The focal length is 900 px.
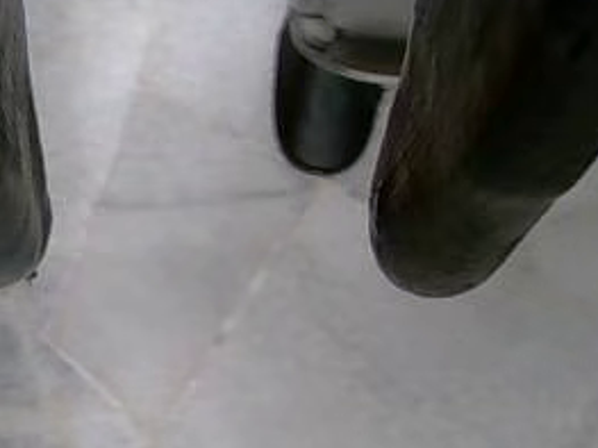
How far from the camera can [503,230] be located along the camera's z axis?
0.092 meters

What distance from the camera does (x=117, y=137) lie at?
633 millimetres

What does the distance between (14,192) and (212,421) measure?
1.842ft

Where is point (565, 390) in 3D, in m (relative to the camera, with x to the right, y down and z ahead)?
(0.182, 0.116, 0.647)

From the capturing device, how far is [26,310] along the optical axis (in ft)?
2.042

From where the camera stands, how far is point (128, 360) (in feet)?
2.044

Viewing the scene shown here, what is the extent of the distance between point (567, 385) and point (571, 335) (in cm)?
3.5

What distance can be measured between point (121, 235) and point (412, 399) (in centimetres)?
23.0

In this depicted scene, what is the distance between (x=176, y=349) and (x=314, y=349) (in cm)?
9.5

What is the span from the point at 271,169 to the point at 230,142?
33mm

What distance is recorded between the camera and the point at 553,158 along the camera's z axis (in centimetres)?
8.1

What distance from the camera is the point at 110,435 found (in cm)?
61.8

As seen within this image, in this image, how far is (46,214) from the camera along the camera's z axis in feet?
0.339

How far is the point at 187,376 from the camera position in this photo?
62.5 centimetres

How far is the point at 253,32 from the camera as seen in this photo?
25.09 inches

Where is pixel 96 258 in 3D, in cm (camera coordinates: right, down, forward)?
(-14.0, 2.3, 62.7)

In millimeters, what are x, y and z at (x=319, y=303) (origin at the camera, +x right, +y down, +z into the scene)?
(13, 55, 634)

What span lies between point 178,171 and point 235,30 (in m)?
0.101
